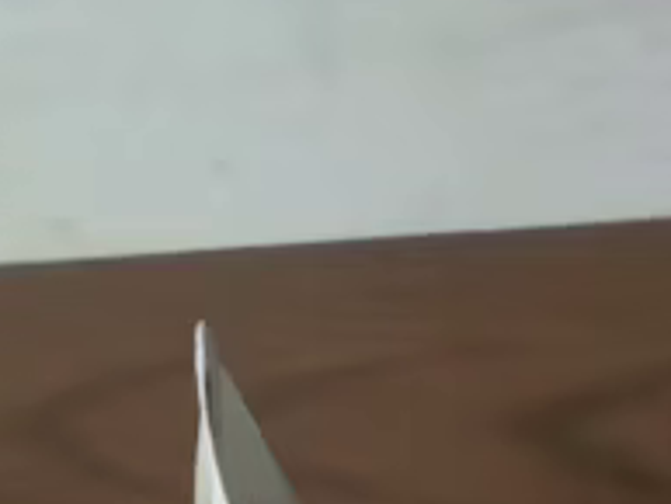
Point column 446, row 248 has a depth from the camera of 0.452 m.
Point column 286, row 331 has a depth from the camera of 0.438 m.
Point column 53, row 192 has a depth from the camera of 0.492 m.
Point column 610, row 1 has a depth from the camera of 0.378 m.
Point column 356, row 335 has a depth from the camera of 0.426 m.
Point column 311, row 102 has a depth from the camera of 0.430 m.
